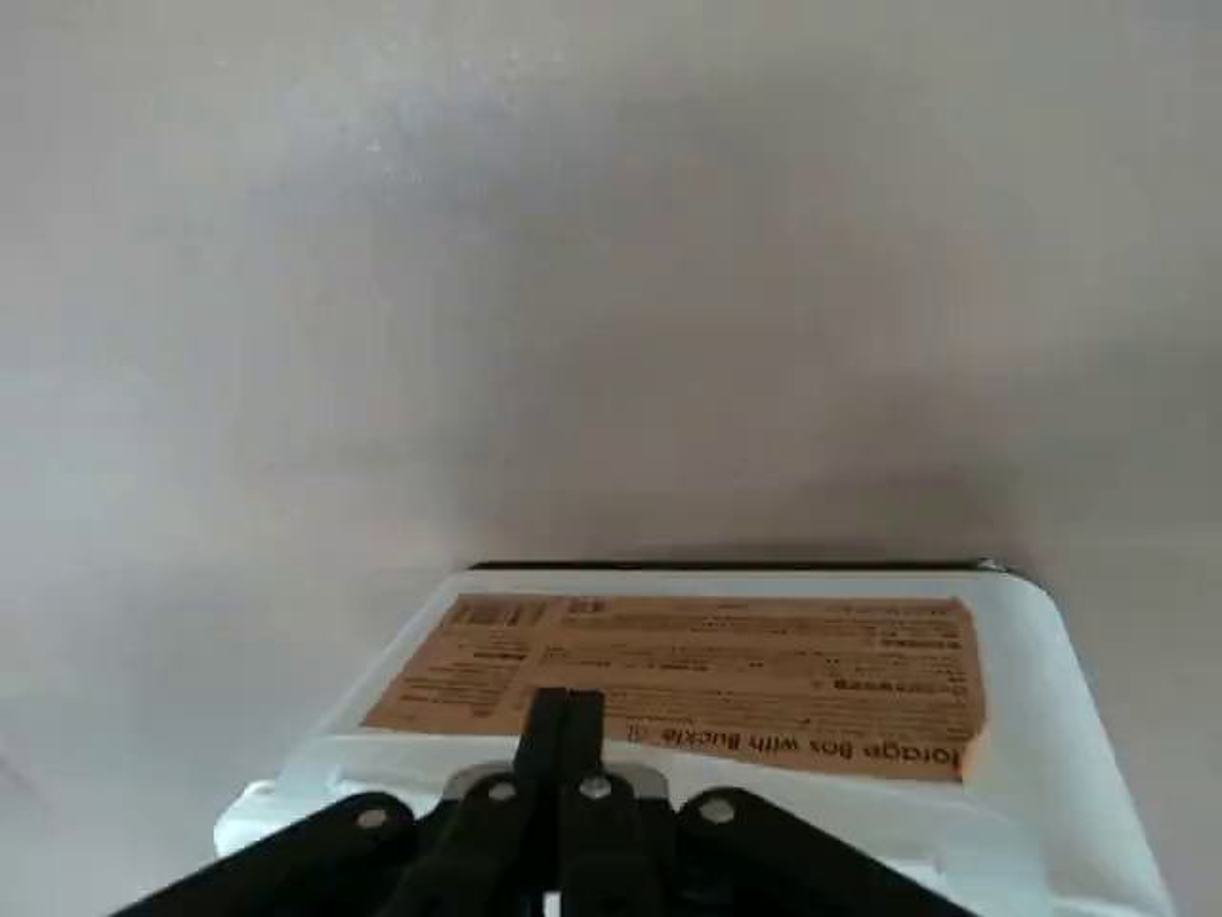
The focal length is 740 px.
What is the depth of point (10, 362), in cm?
29.6
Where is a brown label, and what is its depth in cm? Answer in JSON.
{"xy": [842, 686], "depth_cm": 17.4}
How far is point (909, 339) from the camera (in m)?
0.185
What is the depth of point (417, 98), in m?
0.192
